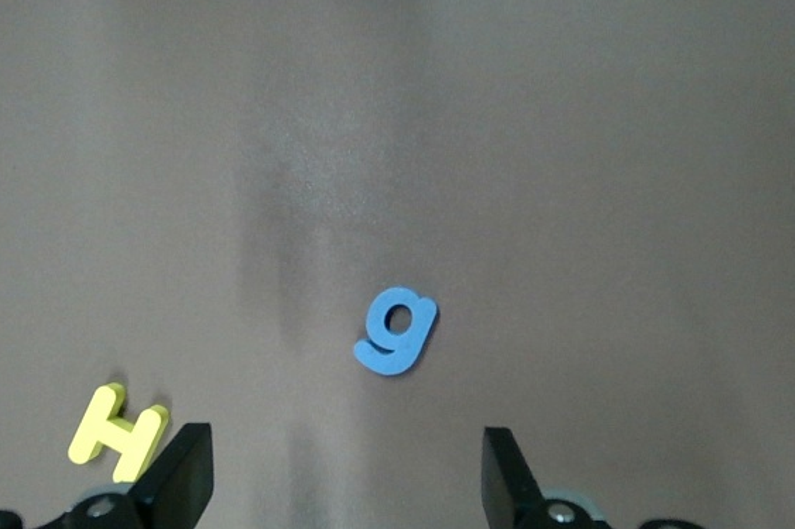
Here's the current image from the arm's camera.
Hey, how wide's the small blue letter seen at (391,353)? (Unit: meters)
Looks like 0.024 meters.
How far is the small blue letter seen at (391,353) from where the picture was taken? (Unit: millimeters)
That's 204 millimeters.
